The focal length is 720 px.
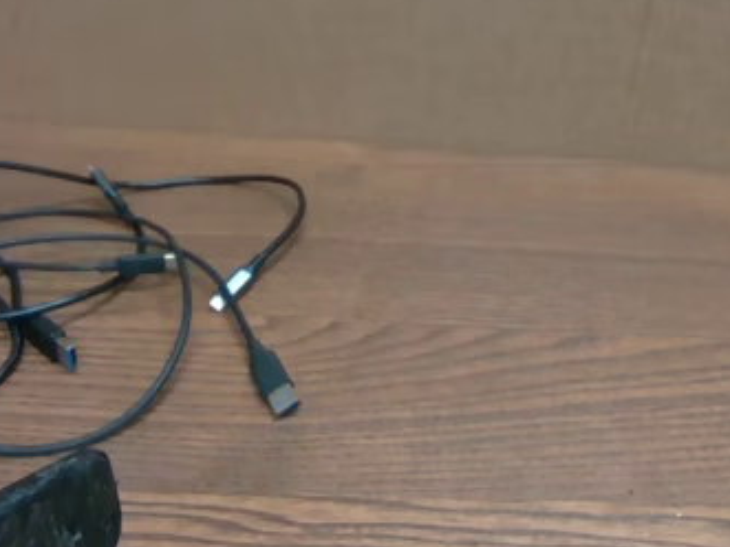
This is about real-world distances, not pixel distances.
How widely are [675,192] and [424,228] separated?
0.720ft

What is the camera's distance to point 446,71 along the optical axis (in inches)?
22.69

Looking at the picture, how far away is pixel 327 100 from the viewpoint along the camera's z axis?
602 millimetres

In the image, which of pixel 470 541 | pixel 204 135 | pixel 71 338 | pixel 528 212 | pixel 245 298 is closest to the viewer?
pixel 470 541

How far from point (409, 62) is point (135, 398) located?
0.347 m

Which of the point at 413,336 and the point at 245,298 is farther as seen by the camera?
the point at 245,298

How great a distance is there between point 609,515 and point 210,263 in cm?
27.5

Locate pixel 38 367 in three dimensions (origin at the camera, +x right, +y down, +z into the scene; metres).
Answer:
(-0.155, 0.045, 0.375)

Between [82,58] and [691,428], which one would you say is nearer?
[691,428]

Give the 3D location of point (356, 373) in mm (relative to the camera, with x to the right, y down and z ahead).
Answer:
(-3, 50, 369)

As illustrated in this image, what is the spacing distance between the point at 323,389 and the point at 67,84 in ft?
1.323

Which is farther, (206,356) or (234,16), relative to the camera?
(234,16)

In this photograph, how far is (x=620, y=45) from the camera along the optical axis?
0.547 meters

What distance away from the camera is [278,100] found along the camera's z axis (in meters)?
0.607

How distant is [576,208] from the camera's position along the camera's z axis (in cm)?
52.4

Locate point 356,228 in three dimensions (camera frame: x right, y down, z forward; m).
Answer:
(-0.004, -0.031, 0.494)

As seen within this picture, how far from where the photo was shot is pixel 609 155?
598 mm

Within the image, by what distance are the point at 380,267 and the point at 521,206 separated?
13.9 centimetres

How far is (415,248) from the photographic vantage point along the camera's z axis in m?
0.472

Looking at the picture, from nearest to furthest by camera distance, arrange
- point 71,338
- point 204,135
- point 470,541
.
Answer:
1. point 470,541
2. point 71,338
3. point 204,135

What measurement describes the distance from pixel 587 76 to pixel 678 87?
0.255ft

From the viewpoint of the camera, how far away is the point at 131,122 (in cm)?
63.2

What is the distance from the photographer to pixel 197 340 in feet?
1.287
